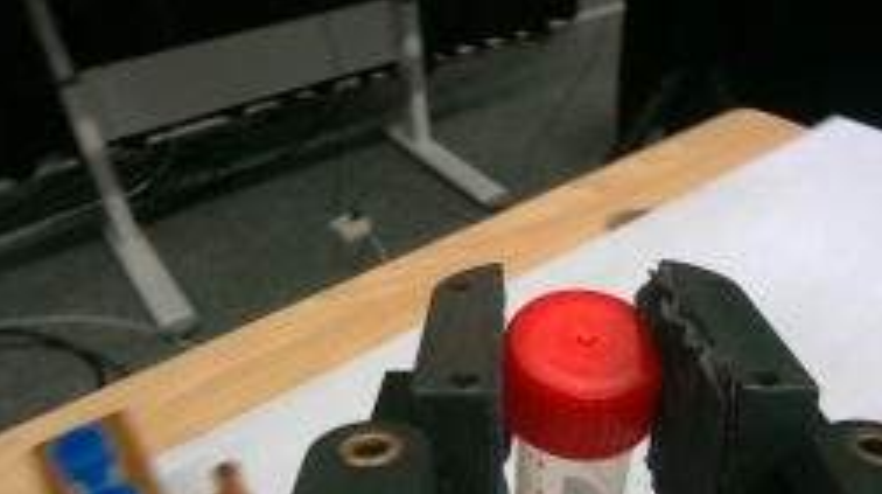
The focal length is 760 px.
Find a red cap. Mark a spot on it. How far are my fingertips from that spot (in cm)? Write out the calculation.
Where the fingertips would meet: pixel (572, 356), depth ≈ 11.4 cm
Red cap: pixel (582, 383), depth ≈ 8.4 cm
Ahead = object depth - fingertip depth = 8.4 - 11.4 = -3.0 cm
Right of the fingertips ≈ -0.1 cm
Down from the fingertips ≈ 0.1 cm
Total distance = sqrt(ahead^2 + right^2 + down^2) = sqrt((-3.0)^2 + (-0.1)^2 + 0.1^2) = 3.0 cm
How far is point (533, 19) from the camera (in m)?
2.60
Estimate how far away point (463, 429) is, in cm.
7.5
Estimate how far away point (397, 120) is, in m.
2.13
